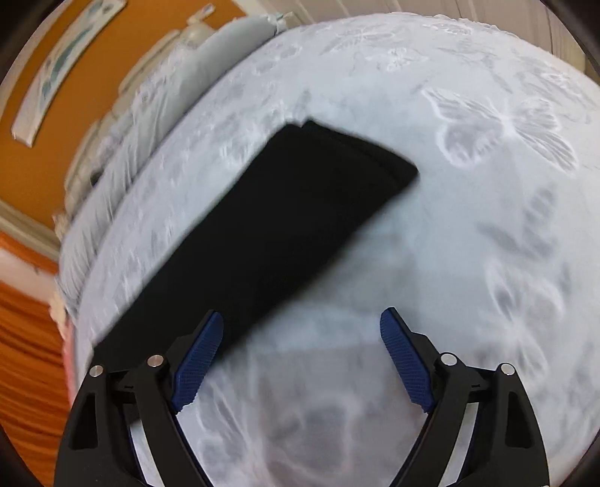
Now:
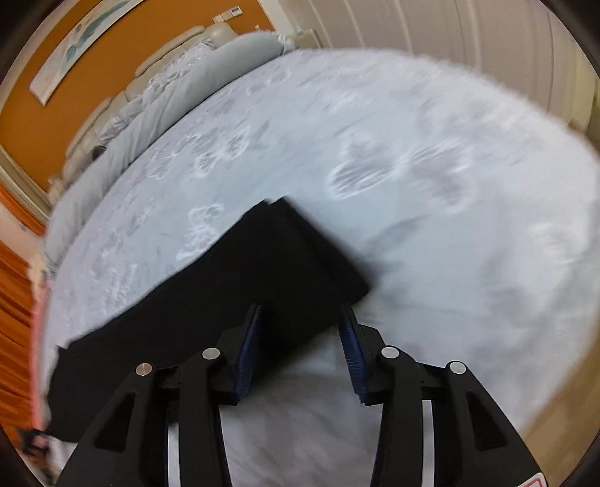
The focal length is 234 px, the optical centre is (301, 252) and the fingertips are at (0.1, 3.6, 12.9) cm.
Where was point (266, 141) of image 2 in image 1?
[319, 109]
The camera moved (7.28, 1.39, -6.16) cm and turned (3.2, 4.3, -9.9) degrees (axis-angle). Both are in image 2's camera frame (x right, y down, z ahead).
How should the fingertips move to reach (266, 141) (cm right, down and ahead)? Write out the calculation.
Match in image 1: (319, 109)
Lens distortion: too large to triangulate
Depth ≈ 28.3 cm
Right of the camera ≈ -4.7 cm
Down from the camera ≈ -14.8 cm
From the fingertips = (right, down, depth) - fingertips = (-4.7, -14.8, 28.3) - (0.1, 3.6, 12.9) = (-4.8, -18.4, 15.4) cm
Between the fingers? no
